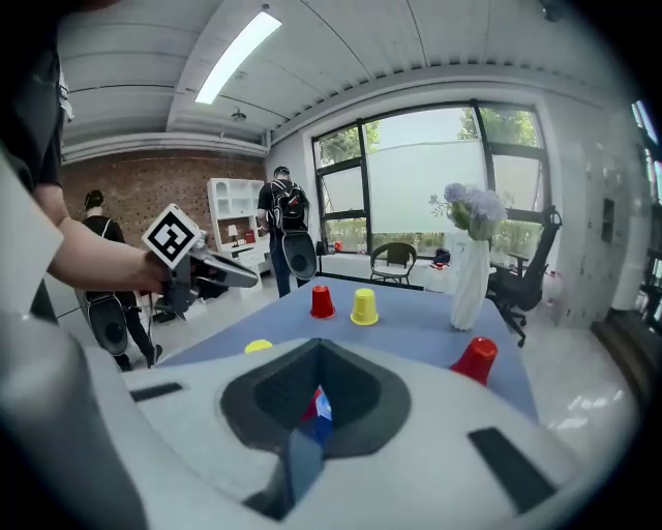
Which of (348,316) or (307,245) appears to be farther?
(307,245)

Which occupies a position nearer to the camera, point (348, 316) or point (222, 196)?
point (348, 316)

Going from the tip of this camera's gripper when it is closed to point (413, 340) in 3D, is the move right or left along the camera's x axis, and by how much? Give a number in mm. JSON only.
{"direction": "right", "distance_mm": 210}

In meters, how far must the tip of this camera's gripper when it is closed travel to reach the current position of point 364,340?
0.272

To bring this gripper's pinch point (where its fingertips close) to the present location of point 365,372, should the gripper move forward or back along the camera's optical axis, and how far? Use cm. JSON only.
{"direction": "back", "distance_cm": 3.5}

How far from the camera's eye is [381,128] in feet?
6.031

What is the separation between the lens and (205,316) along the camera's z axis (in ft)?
5.911

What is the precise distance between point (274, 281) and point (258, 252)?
863 millimetres

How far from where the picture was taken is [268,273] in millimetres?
3385

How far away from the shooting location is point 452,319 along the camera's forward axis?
1.009 feet

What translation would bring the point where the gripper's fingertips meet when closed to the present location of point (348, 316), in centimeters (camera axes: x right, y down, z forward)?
(8.0, 9.2, 32.0)

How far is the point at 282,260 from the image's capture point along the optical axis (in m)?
1.584

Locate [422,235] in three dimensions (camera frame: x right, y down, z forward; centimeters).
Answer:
(145.7, -42.7, 202.1)

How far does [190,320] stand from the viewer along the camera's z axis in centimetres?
169.0

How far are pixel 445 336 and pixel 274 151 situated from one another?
3672 millimetres

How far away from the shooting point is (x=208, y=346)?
325mm

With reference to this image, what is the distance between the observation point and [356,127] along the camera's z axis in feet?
6.642

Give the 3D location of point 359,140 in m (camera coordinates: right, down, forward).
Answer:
(0.575, -1.925, 2.002)

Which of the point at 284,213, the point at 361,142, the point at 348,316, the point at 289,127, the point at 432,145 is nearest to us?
the point at 348,316

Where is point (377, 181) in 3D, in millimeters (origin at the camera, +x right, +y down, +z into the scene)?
(832, -1264, 2136)

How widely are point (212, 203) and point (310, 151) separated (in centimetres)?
190.5

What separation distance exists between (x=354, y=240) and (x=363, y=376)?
106.47 inches

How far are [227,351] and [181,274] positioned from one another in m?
0.239

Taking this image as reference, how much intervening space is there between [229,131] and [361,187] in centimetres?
258.3

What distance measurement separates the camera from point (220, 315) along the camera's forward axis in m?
1.837

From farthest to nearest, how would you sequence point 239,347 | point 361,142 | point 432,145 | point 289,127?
point 289,127, point 361,142, point 432,145, point 239,347

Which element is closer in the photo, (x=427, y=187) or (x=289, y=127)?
(x=427, y=187)
